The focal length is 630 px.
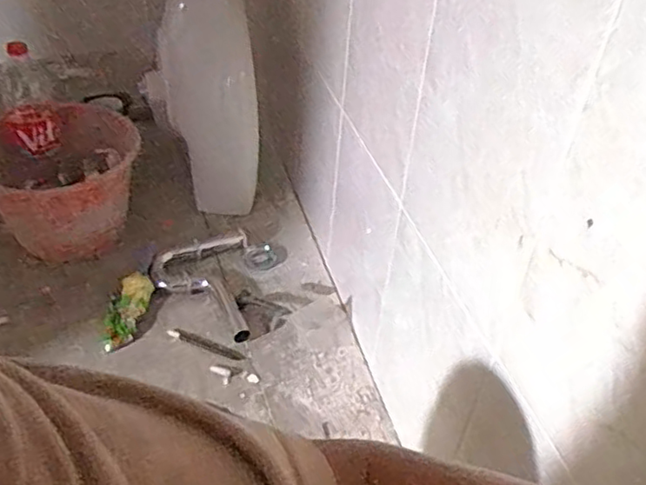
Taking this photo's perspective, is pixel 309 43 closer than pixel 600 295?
No

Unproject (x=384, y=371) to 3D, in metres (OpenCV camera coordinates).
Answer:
(0.097, 0.201, 0.997)

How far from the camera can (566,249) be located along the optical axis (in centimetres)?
49.9

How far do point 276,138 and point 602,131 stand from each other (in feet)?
2.974

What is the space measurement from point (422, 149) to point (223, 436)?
541 millimetres

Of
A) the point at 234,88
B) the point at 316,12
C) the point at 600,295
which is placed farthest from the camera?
the point at 234,88

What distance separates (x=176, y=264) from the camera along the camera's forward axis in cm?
117.4

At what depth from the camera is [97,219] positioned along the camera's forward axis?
1138 millimetres

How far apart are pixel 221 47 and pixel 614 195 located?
899 millimetres

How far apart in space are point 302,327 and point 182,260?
0.878 feet

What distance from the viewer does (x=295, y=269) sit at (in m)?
1.195

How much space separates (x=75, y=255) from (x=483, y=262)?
81.4 centimetres

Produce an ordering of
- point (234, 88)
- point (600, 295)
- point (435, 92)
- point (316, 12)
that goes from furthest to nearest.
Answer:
point (234, 88), point (316, 12), point (435, 92), point (600, 295)

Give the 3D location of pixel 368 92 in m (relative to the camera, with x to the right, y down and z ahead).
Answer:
(0.064, -0.211, 0.879)

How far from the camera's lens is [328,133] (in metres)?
1.261

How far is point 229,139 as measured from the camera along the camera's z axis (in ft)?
4.268

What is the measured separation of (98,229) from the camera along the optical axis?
115.2 cm

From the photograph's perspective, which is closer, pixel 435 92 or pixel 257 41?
pixel 435 92

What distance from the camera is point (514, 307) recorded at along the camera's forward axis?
1.919ft

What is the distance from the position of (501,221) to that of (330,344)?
0.550m

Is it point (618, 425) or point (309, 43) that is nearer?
point (618, 425)

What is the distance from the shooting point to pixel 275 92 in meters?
1.212

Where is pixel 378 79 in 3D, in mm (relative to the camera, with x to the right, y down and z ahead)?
(74, -217, 832)
